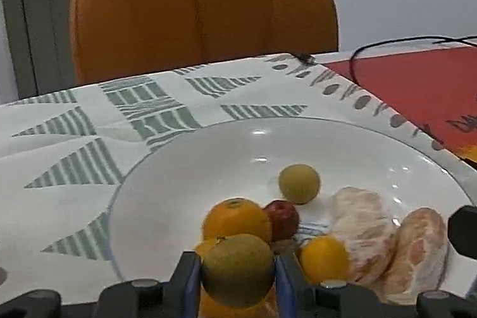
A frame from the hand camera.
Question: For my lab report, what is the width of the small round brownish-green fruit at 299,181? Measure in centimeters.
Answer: 2.7

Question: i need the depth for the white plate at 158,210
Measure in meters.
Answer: 0.272

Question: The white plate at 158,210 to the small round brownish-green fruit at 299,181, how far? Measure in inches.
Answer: 3.6

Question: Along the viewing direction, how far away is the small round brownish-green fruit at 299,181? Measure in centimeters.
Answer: 29.9

